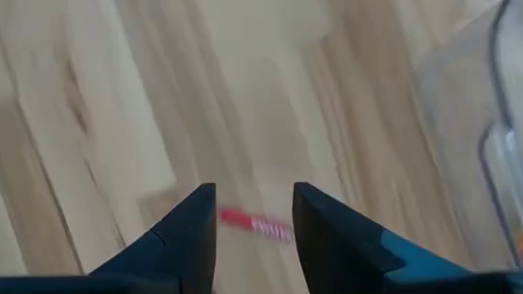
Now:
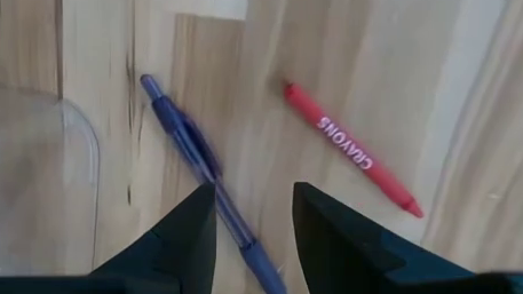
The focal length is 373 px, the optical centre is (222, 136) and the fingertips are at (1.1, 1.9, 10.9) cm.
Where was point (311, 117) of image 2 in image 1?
[245, 224]
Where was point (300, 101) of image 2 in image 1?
[234, 215]
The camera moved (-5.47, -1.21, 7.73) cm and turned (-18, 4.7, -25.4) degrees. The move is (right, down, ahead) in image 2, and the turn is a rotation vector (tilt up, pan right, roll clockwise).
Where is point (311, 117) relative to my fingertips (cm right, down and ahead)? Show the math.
Match in image 1: (245, 224)
Lens distortion: small
Corrected for the turn = (245, 224) rotated by (18, -4.7, 25.4) degrees = (201, 104)
Disparity in x = 201 - 311 = -110 px
Pixels from centre = 201 - 222 = -21 px
Depth = (focal length * move right - pixels from centre * move ahead) / disparity = (373 * (-5.47) - (-21) * 7.73) / (-110) = (-2040.31 - (-162.33)) / (-110) = -1877.98 / (-110) = 17.1 cm
Right of the camera = (x - centre x) * depth / focal length = (311 - 222) * 17.1 / 373 = 4.1 cm
Down from the camera = (y - centre y) * depth / focal length = (117 - 136) * 17.1 / 373 = -0.9 cm
Offset = (right, down, depth) - fingertips = (4.1, -0.9, 17.1) - (1.1, 1.9, 10.9) = (3.0, -2.8, 6.2) cm
Between the fingers? no
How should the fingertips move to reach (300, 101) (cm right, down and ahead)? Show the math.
Match in image 1: (234, 215)
Lens distortion: small
Corrected for the turn = (234, 215) rotated by (18, -4.7, 25.4) degrees = (195, 91)
Disparity in x = 195 - 300 = -105 px
Pixels from centre = 195 - 222 = -27 px
Depth = (focal length * move right - pixels from centre * move ahead) / disparity = (373 * (-5.47) - (-27) * 7.73) / (-105) = (-2040.31 - (-208.71)) / (-105) = -1831.6 / (-105) = 17.4 cm
Right of the camera = (x - centre x) * depth / focal length = (300 - 222) * 17.4 / 373 = 3.6 cm
Down from the camera = (y - centre y) * depth / focal length = (101 - 136) * 17.4 / 373 = -1.6 cm
Offset = (right, down, depth) - fingertips = (3.6, -1.6, 17.4) - (1.1, 1.9, 10.9) = (2.5, -3.5, 6.5) cm
Between the fingers? no
